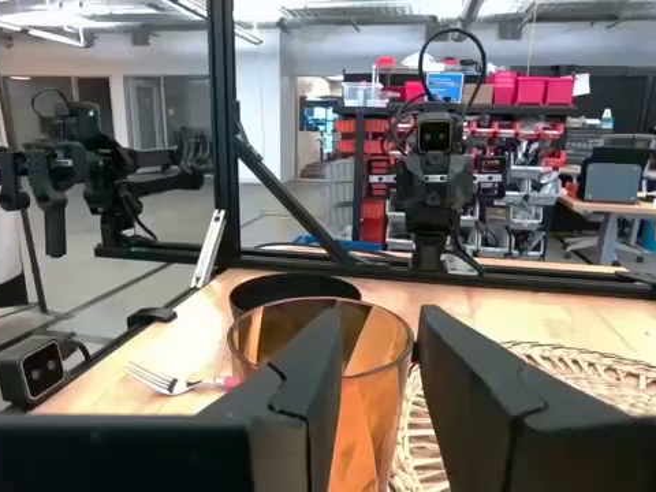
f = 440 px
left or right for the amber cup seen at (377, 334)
Right.

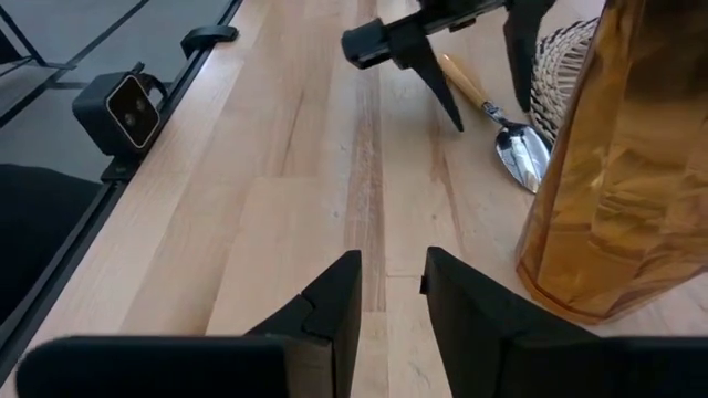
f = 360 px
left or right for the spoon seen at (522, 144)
Right.

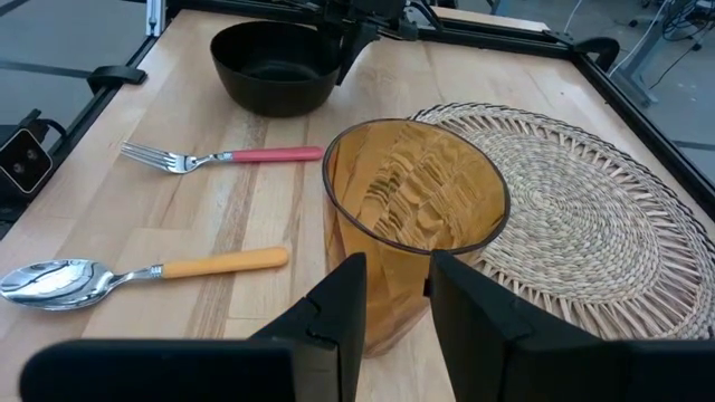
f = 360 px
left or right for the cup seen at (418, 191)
Right.

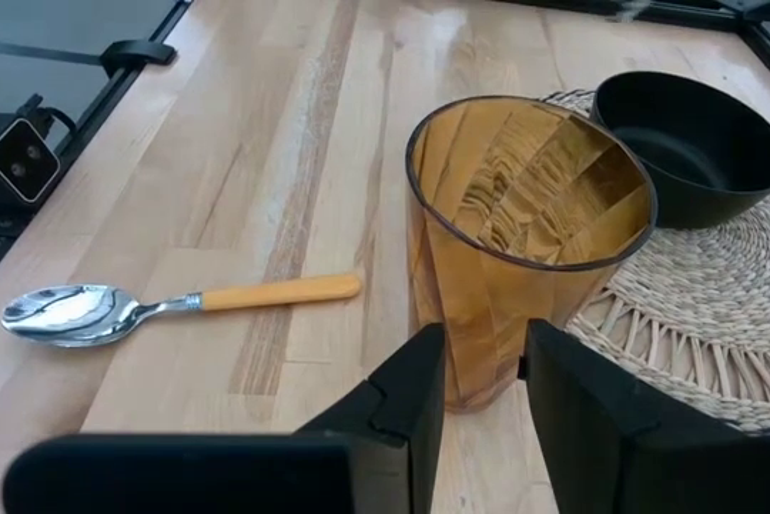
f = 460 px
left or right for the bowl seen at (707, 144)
Right.

